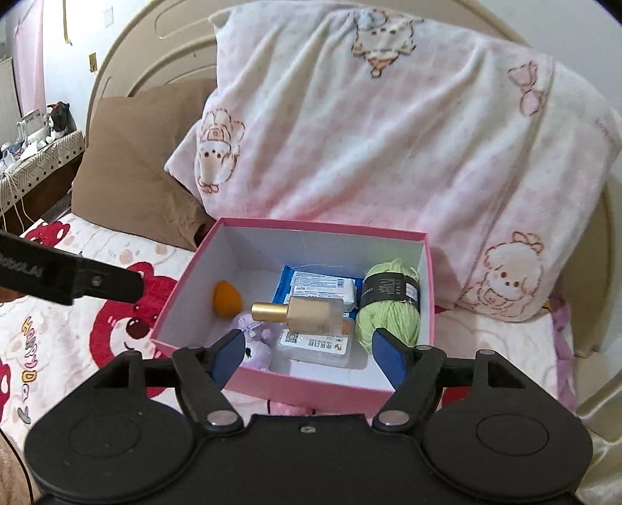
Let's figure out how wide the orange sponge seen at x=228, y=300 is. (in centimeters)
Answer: Approximately 4.2 centimetres
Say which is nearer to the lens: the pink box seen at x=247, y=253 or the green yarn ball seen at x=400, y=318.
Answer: The green yarn ball
